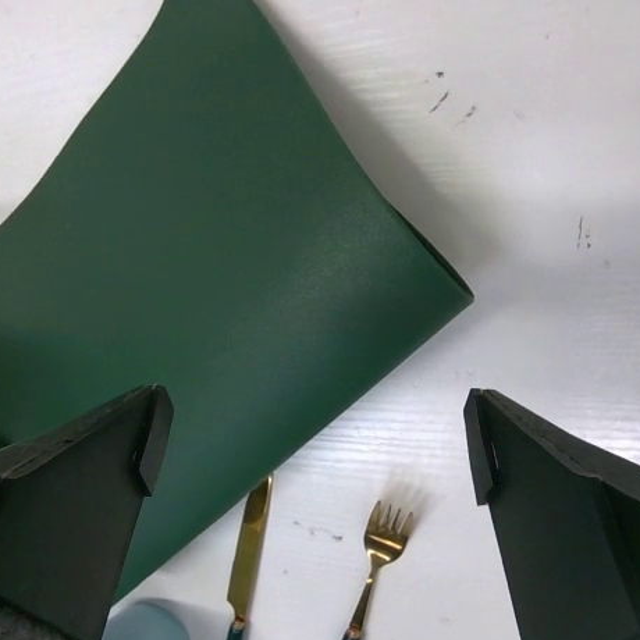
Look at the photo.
fingertip closer (the knife or the fork): The fork.
